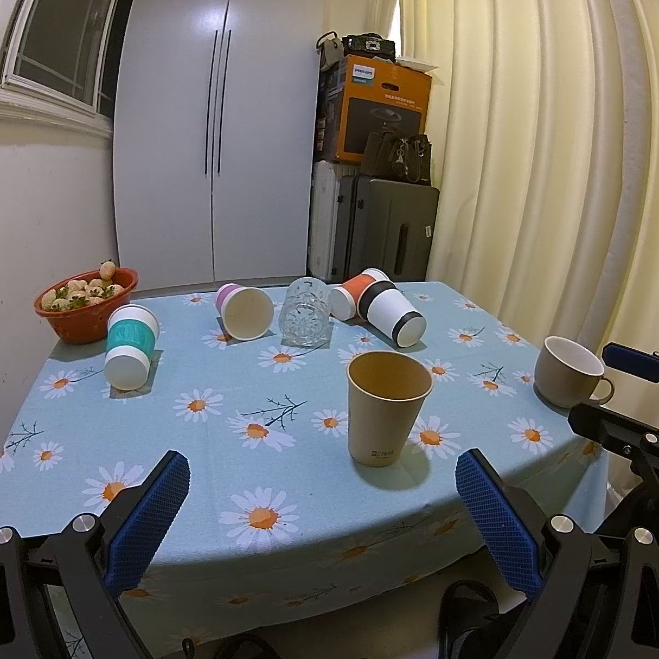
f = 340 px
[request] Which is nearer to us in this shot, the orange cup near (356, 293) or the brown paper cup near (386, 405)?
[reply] The brown paper cup.
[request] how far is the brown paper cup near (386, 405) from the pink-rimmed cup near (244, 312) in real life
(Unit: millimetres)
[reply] 276 millimetres.
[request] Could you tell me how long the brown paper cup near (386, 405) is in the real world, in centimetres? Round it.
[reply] 10 centimetres.
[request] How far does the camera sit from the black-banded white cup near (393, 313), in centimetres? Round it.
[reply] 46 centimetres.
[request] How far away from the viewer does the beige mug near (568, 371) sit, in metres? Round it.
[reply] 0.34 metres.
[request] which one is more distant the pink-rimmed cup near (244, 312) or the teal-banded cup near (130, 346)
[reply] The pink-rimmed cup.
